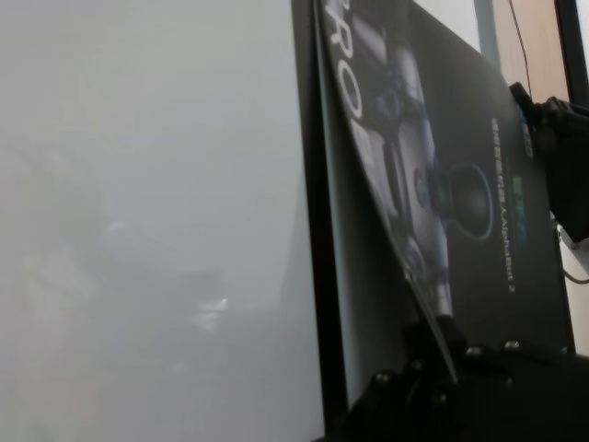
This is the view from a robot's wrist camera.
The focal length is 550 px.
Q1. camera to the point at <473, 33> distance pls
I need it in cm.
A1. approx. 184.7 centimetres

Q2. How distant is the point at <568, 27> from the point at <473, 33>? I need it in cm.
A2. approx. 29.8 centimetres

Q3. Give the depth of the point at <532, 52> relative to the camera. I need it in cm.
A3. approx. 180.5 centimetres

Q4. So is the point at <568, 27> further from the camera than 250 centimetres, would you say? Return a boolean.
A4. false

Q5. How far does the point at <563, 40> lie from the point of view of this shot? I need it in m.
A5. approx. 1.818 metres

